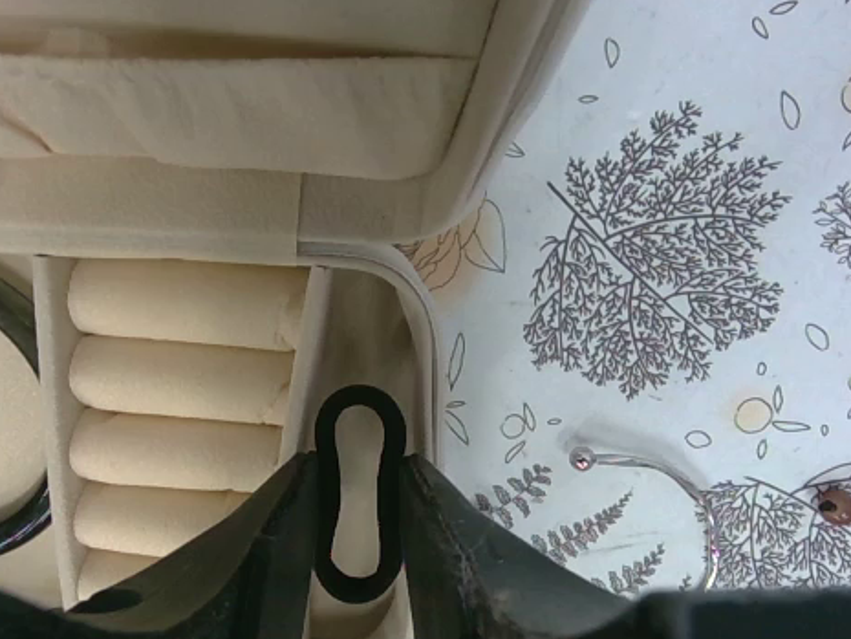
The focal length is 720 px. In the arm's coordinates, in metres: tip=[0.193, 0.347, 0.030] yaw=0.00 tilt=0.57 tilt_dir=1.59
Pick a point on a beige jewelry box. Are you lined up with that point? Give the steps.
Beige jewelry box: at (288, 99)
Spot straight below the gripper: (358, 470)
Error right in the image ≈ -0.008 m
Error up in the image ≈ 0.070 m
Image right, in the arm's axes = (cos(yaw), sin(yaw)) = (cos(0.00), sin(0.00)) = (1.000, 0.000)
Image up, in the arm's axes = (-sin(yaw), cos(yaw)) = (0.000, 1.000)
Move = error right × image right + error up × image up = -0.008 × (1.000, 0.000) + 0.070 × (0.000, 1.000) = (-0.008, 0.070) m
Target = tip + move = (0.193, 0.347) + (-0.008, 0.070) = (0.185, 0.417) m
Length of the move = √((-0.008)² + 0.070²) = 0.070 m
Lined up (within 0.02 m)? 0.070 ≥ 0.02, so no
